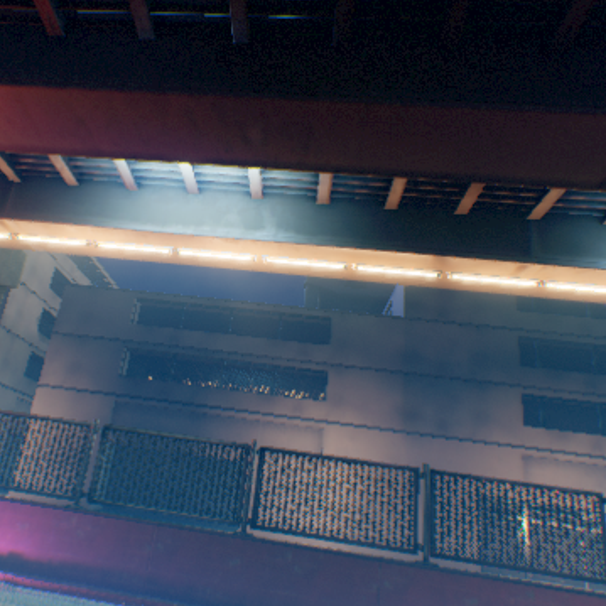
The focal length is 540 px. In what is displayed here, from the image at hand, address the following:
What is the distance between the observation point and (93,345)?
2929 centimetres

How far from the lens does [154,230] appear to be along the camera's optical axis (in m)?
14.1

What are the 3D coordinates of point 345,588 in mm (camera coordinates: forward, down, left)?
(7280, 3643, -480)

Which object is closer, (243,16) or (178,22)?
(243,16)

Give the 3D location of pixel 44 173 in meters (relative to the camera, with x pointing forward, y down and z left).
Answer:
(14.57, -3.78, 7.49)

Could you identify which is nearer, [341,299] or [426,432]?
[426,432]

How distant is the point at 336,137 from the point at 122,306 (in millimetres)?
23316

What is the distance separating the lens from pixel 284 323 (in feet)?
102

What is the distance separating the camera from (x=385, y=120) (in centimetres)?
934

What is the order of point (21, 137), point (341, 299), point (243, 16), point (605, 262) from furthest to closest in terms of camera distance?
point (341, 299) > point (605, 262) > point (21, 137) > point (243, 16)

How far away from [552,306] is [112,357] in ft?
80.2

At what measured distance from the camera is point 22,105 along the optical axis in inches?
371

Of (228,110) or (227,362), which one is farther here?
(227,362)

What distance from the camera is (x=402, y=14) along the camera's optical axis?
9.14 metres

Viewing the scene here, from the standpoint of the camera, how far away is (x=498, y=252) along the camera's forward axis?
14.2m

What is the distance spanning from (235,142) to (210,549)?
700cm

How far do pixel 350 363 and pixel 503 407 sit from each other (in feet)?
25.6

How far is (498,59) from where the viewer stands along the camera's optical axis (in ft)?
30.6

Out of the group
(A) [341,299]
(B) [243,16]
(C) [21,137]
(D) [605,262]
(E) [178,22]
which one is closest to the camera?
(B) [243,16]

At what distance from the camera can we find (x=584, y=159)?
396 inches

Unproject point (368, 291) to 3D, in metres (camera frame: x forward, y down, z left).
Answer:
(57.23, -1.42, -6.38)

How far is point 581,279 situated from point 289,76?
964 centimetres

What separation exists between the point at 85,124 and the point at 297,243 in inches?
243
